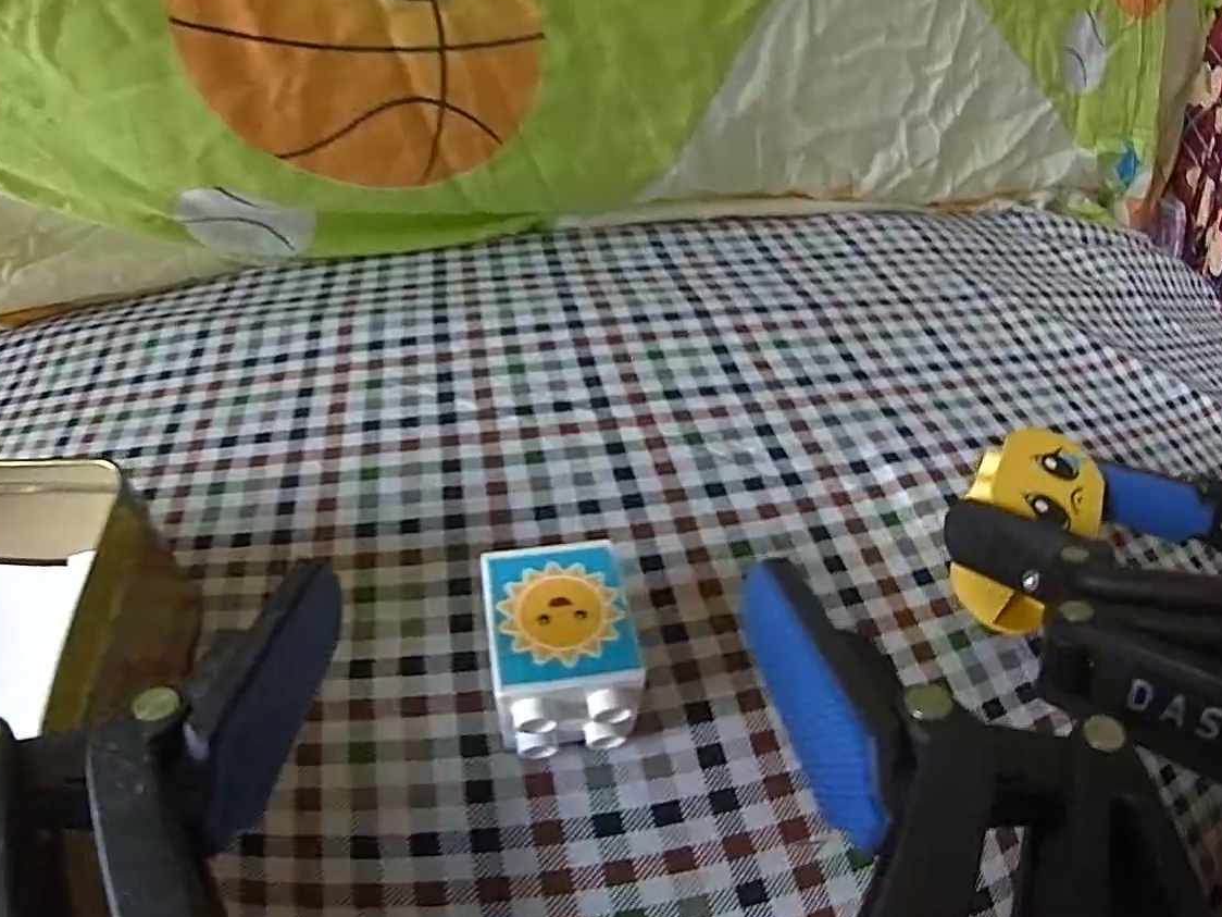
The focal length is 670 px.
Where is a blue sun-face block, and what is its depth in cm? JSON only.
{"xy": [568, 666], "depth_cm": 12.8}
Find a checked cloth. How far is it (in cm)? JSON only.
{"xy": [707, 395], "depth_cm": 24.3}
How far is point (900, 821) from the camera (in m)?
0.052
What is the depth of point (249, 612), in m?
0.171
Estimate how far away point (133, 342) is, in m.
0.275
